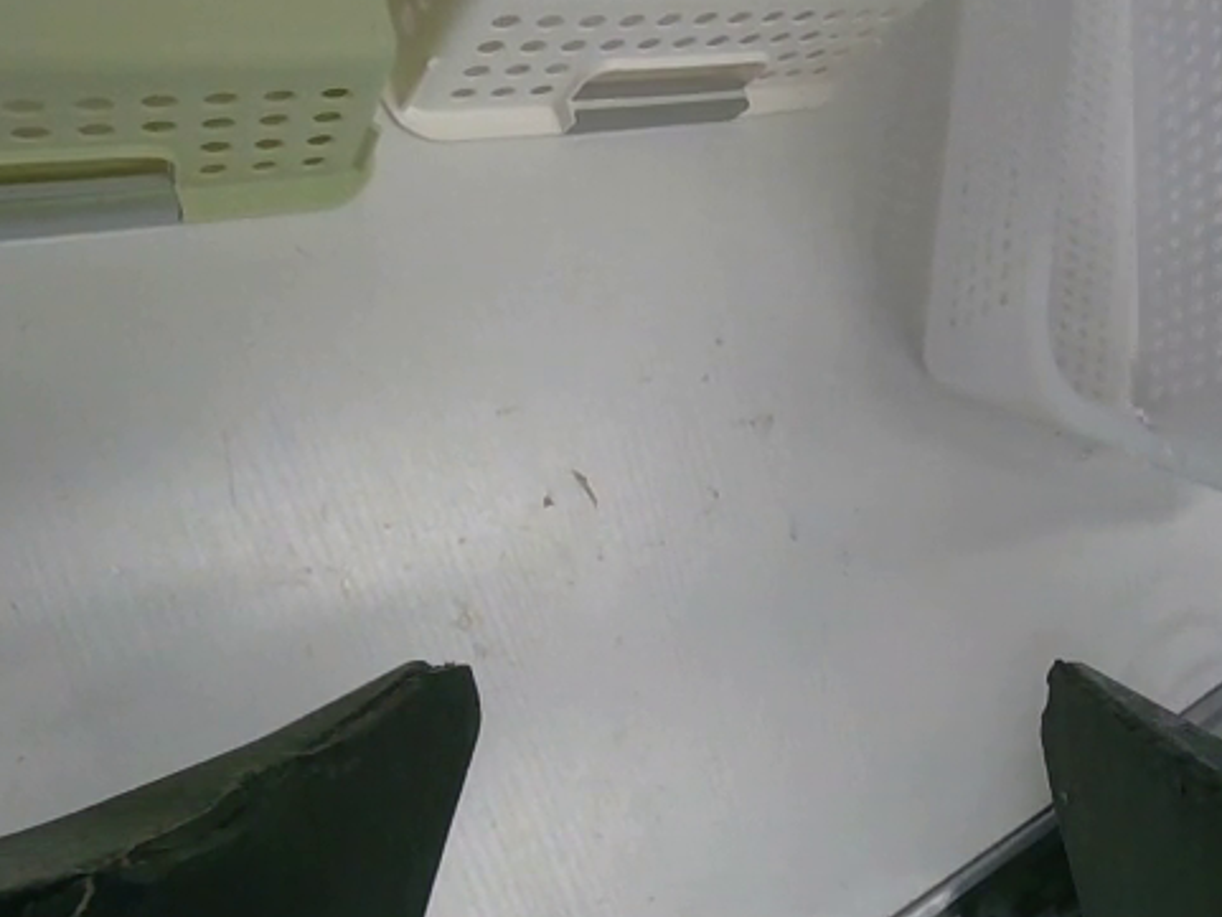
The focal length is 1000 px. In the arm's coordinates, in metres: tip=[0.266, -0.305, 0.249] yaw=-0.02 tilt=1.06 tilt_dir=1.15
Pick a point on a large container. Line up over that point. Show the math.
Large container: at (524, 34)
Where the gripper would land: (376, 639)
Offset right in the image ≈ 0.022 m
Offset up in the image ≈ 0.189 m
Image right, in the arm's axes = (cos(yaw), sin(yaw)) = (cos(-0.02), sin(-0.02)) = (1.000, -0.020)
Image up, in the arm's axes = (-sin(yaw), cos(yaw)) = (0.020, 1.000)
Move = offset right × image right + offset up × image up = 0.022 × (1.000, -0.020) + 0.189 × (0.020, 1.000) = (0.026, 0.189) m
New position = tip + move = (0.266, -0.305) + (0.026, 0.189) = (0.292, -0.116) m
Distance to move = √(0.026² + 0.189²) = 0.191 m
Lined up to begin with (within 0.02 m)? 0.191 ≥ 0.02, so no
